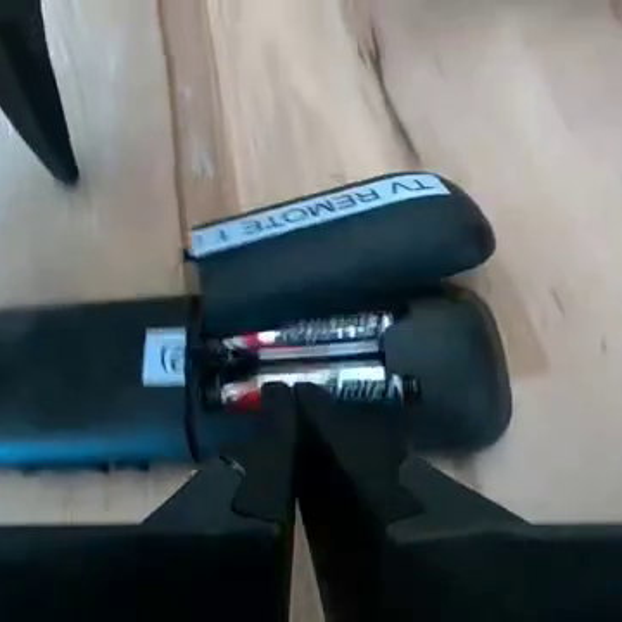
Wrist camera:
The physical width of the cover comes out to 0.029 m.
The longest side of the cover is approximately 0.067 m.
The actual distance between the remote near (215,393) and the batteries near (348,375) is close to 0.029 m.
